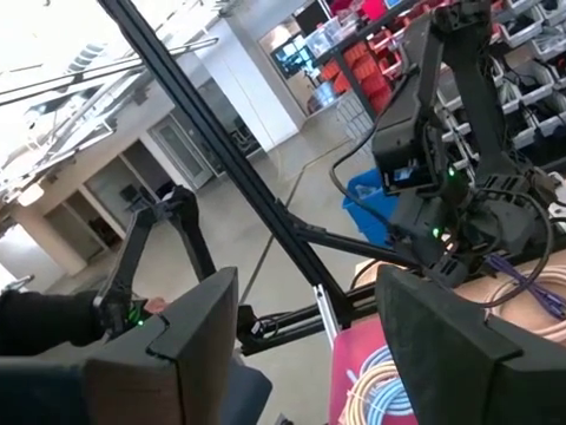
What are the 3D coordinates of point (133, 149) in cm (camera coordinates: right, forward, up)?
(-219.1, 546.5, 92.4)

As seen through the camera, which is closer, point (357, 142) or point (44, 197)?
point (357, 142)

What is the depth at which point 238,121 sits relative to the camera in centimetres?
583.9

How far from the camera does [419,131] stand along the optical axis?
16.90 inches

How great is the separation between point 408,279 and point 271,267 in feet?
11.00

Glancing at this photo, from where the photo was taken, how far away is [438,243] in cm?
42.8

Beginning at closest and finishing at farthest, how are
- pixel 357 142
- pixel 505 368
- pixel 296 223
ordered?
pixel 505 368, pixel 296 223, pixel 357 142

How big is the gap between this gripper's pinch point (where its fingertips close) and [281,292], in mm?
2882

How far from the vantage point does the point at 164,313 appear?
7.2cm

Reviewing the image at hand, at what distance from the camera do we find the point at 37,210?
507.6 centimetres

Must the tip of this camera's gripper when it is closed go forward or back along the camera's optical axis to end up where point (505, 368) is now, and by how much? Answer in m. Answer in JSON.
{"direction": "back", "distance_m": 0.053}

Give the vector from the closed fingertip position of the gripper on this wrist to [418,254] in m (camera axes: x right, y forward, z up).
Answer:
(0.151, 0.337, -0.030)

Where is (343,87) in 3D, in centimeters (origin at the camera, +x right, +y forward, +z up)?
(44.9, 284.0, 92.6)

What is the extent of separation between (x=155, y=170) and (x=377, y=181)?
12.727 ft

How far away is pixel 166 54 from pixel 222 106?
536.4 cm

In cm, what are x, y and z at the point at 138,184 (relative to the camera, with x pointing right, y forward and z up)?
(-214.7, 553.4, 41.0)

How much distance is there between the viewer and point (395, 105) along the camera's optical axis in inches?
18.61

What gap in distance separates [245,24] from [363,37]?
11.040ft

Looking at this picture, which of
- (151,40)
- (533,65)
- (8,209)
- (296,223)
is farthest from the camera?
(8,209)

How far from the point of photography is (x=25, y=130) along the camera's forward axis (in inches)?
181.48

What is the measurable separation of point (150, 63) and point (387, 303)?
60.6 centimetres

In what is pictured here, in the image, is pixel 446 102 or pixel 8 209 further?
pixel 8 209

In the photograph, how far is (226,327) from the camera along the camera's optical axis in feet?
0.28

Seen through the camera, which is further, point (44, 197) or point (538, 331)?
point (44, 197)

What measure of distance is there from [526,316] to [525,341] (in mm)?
585

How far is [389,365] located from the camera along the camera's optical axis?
0.51 metres

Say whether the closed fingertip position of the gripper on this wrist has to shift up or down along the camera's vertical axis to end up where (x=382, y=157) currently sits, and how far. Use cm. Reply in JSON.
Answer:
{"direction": "up", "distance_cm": 8.4}
